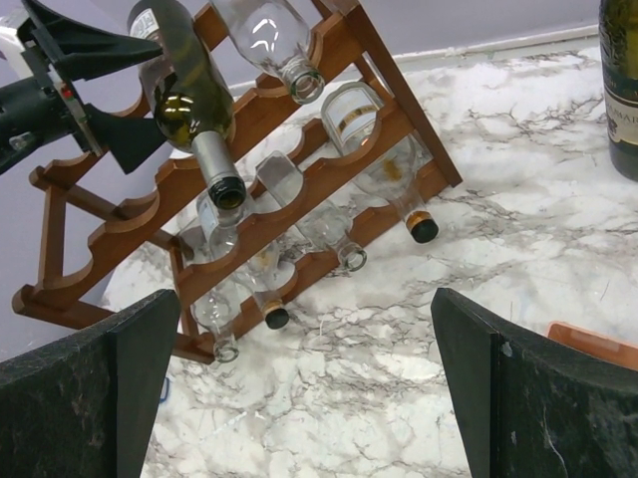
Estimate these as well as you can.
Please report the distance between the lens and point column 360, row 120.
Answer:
53.0 cm
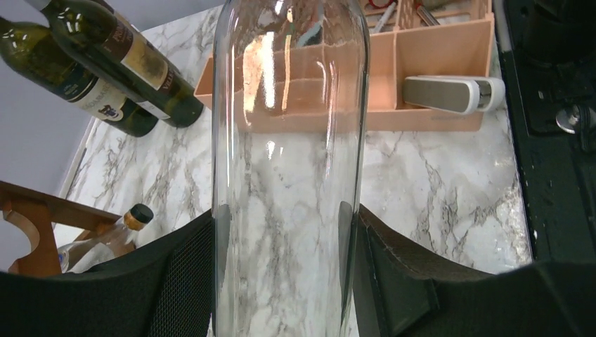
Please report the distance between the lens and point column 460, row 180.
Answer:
30.8 cm
